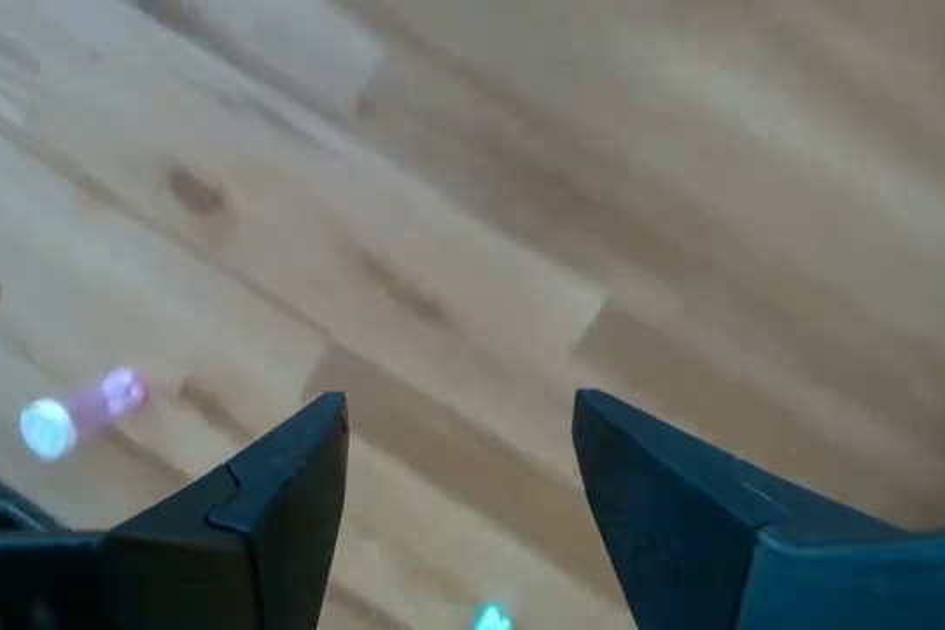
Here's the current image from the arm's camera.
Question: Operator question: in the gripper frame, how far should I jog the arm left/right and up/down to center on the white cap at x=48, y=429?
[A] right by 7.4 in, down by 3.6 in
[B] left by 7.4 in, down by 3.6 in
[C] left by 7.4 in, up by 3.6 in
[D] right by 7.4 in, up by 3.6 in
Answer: [B]

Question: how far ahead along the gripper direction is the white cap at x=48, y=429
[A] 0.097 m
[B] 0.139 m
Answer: [B]

